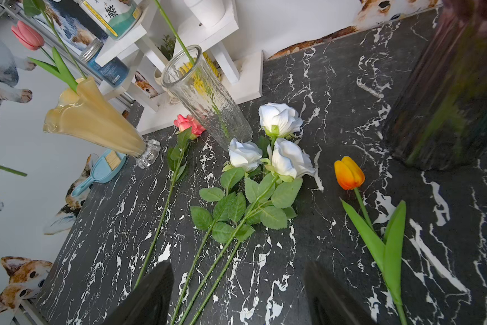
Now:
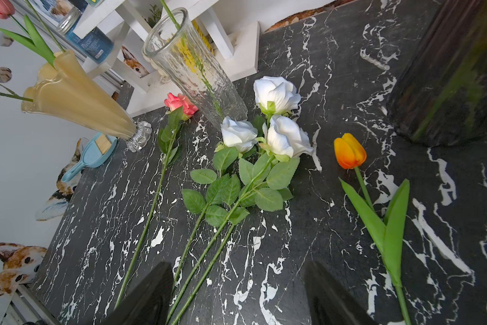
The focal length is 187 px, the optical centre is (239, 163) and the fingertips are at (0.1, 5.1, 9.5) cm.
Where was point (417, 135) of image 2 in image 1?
[411, 159]
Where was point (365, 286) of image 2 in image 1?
[367, 304]
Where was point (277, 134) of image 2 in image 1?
[281, 156]
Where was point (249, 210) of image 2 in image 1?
[255, 228]
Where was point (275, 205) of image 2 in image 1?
[279, 223]
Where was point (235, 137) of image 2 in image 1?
[242, 158]
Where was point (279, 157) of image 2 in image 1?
[283, 178]
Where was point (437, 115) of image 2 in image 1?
[428, 141]
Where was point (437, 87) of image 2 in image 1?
[427, 115]
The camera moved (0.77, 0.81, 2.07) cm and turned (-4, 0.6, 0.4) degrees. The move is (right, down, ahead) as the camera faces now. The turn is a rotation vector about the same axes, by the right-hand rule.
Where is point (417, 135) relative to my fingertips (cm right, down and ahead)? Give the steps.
Same point in image 1: (411, 159)
Lens distortion: small, but non-square pixels can throw off triangulation
Depth ≈ 22.5 cm
Right of the camera ≈ 21.5 cm
Down from the camera ≈ -3.1 cm
Offset = (right, down, depth) - fingertips = (21.5, -3.1, 22.5) - (0.1, 5.1, 9.5) = (21.4, -8.2, 13.0) cm
Would the fingertips close on that exact spot? no
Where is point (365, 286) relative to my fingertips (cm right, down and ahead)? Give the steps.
Same point in image 1: (367, 304)
Lens distortion: small
With the camera's turn undone = (367, 304) rotated by (4, -0.6, -0.4) degrees = (359, 283)
Shift in x = 359 - 365 = -6 px, too small to triangulate
Depth ≈ 21.4 cm
Right of the camera ≈ 14.5 cm
Down from the camera ≈ 13.2 cm
Offset = (right, down, depth) - fingertips = (14.5, 13.2, 21.4) - (0.1, 5.1, 9.5) = (14.4, 8.1, 11.9) cm
Would the fingertips close on that exact spot? no
